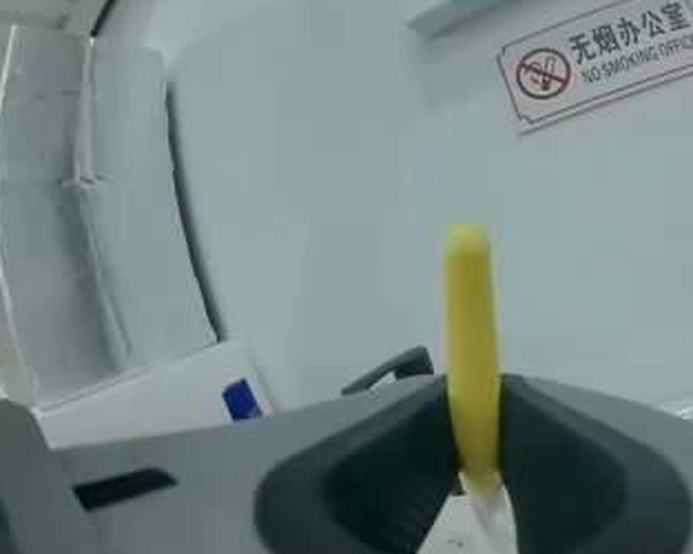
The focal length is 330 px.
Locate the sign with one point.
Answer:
[603, 56]

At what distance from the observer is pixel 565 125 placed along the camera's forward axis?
0.282 m

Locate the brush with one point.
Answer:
(470,344)

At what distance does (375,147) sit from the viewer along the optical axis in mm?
444

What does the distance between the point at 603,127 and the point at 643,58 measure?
9.6 centimetres

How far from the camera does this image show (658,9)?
17.9cm

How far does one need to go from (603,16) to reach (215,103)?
2.287ft

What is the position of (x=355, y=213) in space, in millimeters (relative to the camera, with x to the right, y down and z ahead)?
(10, -88, 483)

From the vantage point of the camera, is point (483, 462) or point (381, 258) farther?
point (381, 258)

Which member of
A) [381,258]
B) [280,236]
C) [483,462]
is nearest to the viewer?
[483,462]

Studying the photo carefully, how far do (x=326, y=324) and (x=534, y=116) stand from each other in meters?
0.427

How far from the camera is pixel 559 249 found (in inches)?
12.41

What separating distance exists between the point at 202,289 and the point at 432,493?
75.6cm

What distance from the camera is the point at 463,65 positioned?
0.345m

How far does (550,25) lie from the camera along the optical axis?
0.265 m

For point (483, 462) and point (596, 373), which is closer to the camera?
point (483, 462)

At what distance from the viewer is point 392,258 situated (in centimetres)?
45.7

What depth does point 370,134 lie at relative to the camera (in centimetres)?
44.5

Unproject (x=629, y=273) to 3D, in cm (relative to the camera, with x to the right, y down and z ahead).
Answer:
(29.2, 0.8, 26.8)
